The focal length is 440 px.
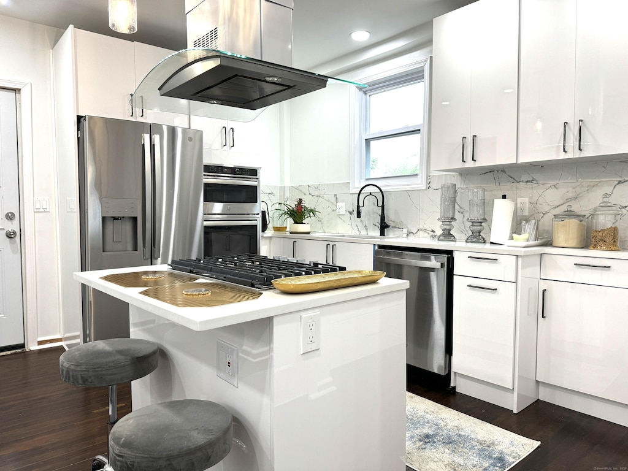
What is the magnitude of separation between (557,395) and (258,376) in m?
2.19

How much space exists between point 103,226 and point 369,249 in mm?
2050

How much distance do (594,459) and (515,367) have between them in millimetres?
595

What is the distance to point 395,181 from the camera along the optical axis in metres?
4.08

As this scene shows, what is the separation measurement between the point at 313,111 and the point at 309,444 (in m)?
4.04

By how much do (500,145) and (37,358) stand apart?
3858 mm

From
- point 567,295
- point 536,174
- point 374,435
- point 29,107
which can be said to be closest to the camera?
point 374,435

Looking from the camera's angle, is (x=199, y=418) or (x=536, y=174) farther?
(x=536, y=174)

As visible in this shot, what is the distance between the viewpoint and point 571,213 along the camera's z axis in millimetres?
2723

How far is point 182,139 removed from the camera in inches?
145

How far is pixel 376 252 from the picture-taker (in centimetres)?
339

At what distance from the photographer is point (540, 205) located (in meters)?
3.03

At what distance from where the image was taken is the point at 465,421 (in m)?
2.48

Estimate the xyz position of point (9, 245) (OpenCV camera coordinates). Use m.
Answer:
(-2.57, 0.08, 3.70)

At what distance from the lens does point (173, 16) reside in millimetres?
3508

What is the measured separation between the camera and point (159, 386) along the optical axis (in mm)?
1946

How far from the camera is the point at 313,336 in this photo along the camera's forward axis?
1.40 m

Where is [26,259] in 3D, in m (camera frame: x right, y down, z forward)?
(-2.45, 0.21, 3.74)

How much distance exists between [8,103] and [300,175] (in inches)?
111

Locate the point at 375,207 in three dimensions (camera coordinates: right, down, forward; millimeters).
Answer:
(590, -267, 4203)

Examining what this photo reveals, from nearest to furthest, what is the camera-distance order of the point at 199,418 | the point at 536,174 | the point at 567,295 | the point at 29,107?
the point at 199,418 → the point at 567,295 → the point at 536,174 → the point at 29,107

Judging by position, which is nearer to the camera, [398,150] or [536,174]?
[536,174]

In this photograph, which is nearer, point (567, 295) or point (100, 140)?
point (567, 295)
